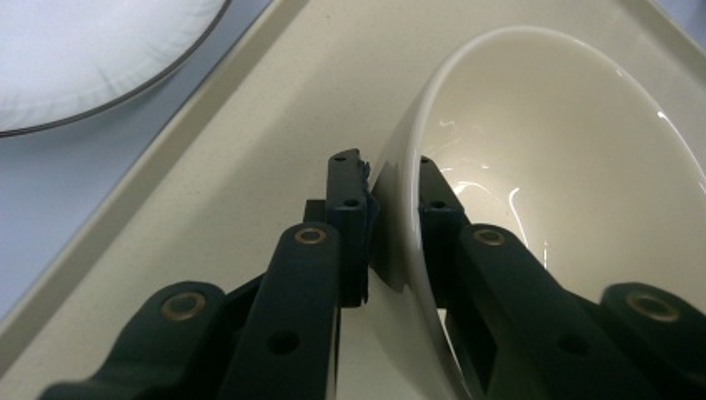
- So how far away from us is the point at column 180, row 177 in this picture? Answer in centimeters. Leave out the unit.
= 14.6
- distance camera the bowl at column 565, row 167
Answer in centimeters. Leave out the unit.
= 13.3
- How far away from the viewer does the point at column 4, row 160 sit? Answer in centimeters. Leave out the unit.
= 13.4
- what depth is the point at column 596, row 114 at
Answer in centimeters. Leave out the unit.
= 11.5
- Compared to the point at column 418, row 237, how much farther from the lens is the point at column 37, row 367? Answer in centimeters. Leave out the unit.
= 4.9
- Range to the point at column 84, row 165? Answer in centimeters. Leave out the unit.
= 14.0
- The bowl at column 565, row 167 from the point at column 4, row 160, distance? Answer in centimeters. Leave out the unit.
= 20.9
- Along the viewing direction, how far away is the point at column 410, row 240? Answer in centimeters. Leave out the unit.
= 7.8
